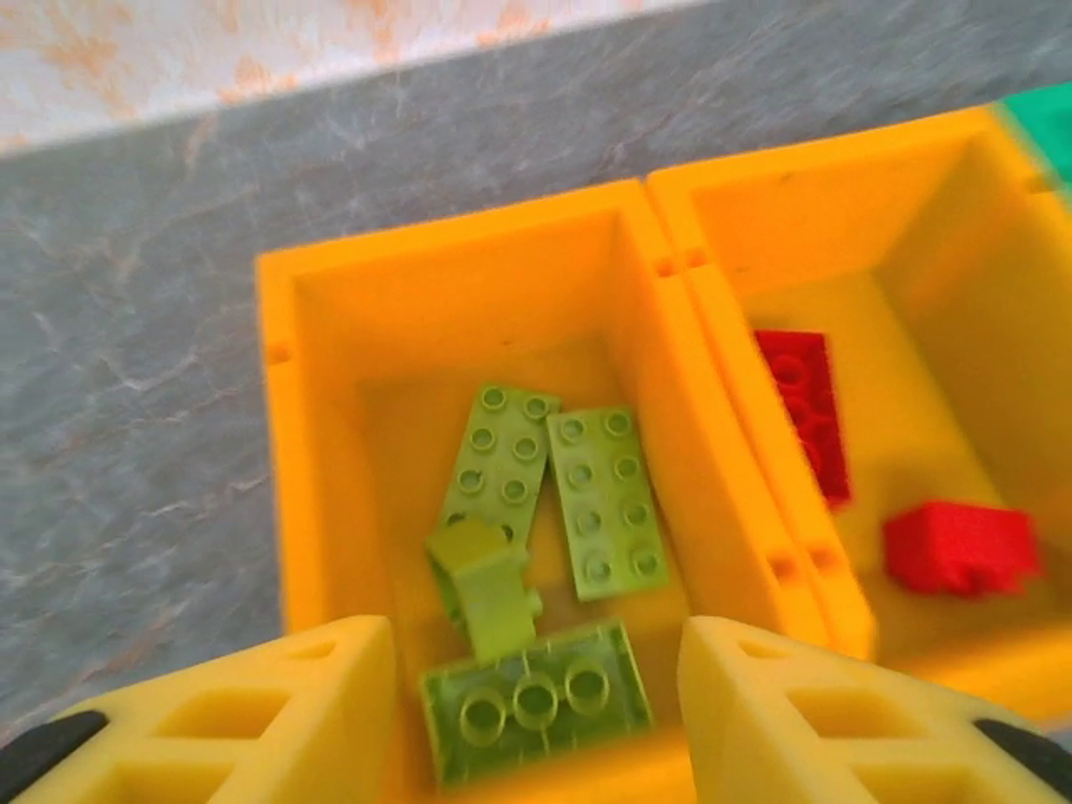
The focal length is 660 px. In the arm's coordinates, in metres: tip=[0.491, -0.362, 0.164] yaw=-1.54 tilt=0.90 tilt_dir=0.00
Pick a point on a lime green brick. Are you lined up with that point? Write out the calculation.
Lime green brick: at (563, 695)
Spot straight below the gripper: (527, 685)
Offset right in the picture ≈ 0.011 m
Offset up in the picture ≈ -0.003 m
Picture right, in the arm's axes = (cos(yaw), sin(yaw)) = (cos(-1.54), sin(-1.54)) = (0.031, -1.000)
Picture up, in the arm's axes = (-sin(yaw), cos(yaw)) = (1.000, 0.031)
Move = offset right * picture right + offset up * picture up = 0.011 * (0.031, -1.000) + (-0.003) * (1.000, 0.031) = (-0.003, -0.011) m
Target = tip + move = (0.491, -0.362) + (-0.003, -0.011) = (0.488, -0.373) m
Distance to move = sqrt((-0.003)^2 + (-0.011)^2) = 0.011 m
Lined up (within 0.02 m)? 0.011 < 0.02, so yes
